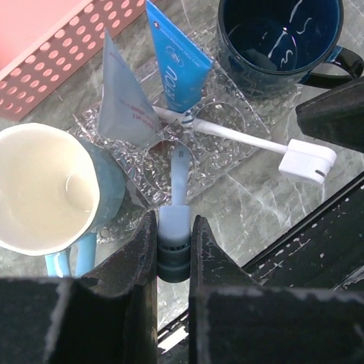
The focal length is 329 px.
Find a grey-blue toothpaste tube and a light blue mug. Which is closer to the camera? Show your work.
Grey-blue toothpaste tube: at (125, 102), depth ≈ 18.8 cm
Light blue mug: at (37, 190), depth ≈ 24.7 cm
Compare the depths: 18.8 < 24.7
Closer: grey-blue toothpaste tube
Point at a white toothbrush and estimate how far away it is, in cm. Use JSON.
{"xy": [239, 136], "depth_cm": 22.9}
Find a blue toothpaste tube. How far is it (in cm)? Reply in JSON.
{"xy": [181, 68], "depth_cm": 18.8}
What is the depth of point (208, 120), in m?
0.249
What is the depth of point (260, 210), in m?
0.318
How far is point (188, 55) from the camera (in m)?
0.172
